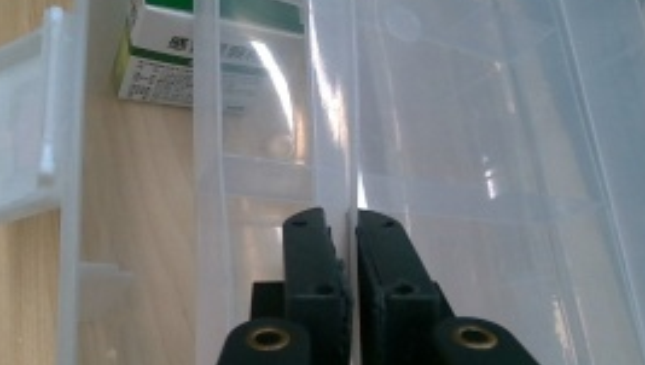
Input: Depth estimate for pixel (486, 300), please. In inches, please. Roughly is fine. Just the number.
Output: 8
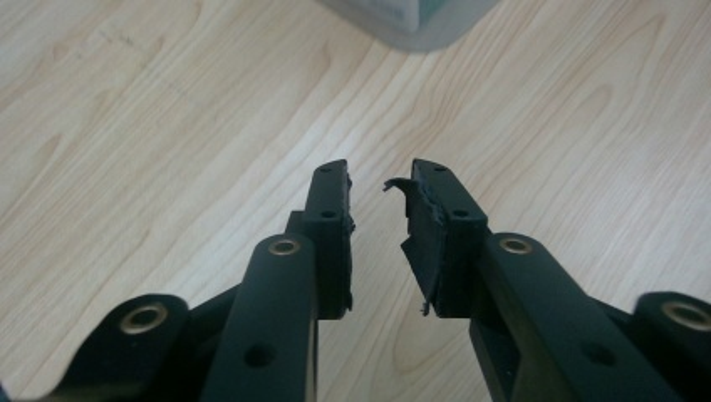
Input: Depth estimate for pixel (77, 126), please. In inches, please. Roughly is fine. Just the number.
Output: 8
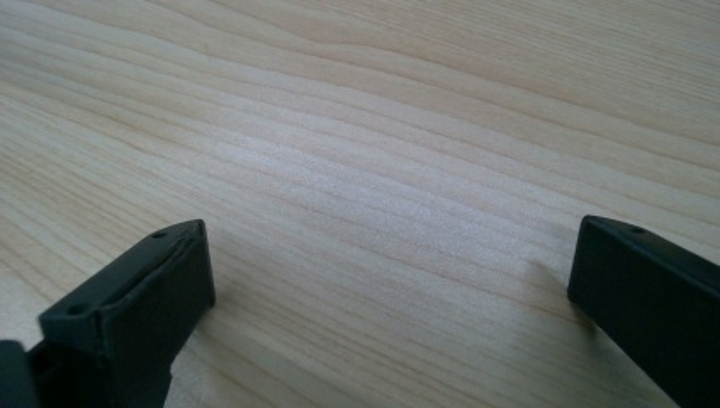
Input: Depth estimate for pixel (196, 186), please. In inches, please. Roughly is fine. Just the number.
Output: 4
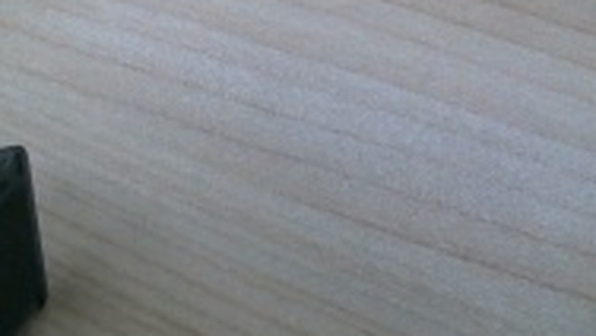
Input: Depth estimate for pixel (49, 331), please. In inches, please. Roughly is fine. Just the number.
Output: 4
